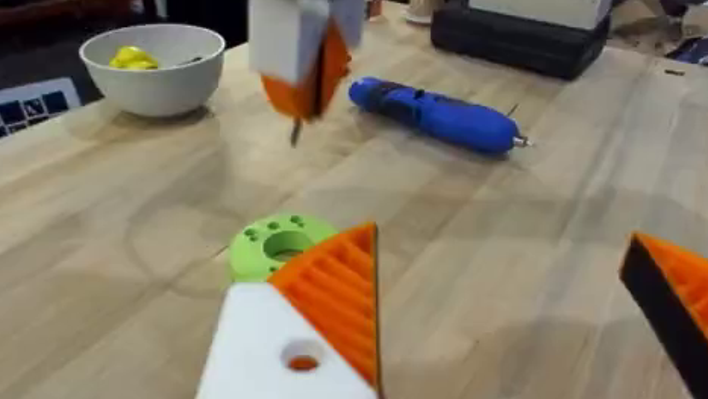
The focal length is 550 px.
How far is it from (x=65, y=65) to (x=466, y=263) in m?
3.344

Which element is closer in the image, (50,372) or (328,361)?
(328,361)

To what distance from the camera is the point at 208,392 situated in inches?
4.81

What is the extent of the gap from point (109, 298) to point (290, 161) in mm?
228

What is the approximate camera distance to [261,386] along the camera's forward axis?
0.124 meters

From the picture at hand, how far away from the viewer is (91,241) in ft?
1.489

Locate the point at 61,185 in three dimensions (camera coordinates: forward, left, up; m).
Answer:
(0.521, 0.270, 0.012)

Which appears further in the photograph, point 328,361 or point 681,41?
point 681,41

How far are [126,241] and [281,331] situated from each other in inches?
14.04

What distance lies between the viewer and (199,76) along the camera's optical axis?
0.595m

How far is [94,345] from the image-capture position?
0.365 m

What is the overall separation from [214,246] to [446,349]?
20.5 cm

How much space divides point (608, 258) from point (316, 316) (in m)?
0.369

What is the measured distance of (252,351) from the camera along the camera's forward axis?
13.3 cm

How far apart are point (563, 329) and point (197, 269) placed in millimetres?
274

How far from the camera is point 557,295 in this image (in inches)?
16.16

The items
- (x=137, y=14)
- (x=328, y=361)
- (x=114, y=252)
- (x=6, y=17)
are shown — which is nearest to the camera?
(x=328, y=361)

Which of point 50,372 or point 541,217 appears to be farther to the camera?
point 541,217

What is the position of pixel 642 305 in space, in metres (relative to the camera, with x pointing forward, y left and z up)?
(0.176, -0.094, -0.035)

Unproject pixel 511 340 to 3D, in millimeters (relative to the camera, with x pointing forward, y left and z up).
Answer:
(373, -108, -97)

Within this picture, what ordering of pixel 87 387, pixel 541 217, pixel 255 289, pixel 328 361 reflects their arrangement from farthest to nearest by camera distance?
pixel 541 217 → pixel 87 387 → pixel 255 289 → pixel 328 361

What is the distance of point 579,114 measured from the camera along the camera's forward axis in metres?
0.676

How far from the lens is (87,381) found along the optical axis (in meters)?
0.341
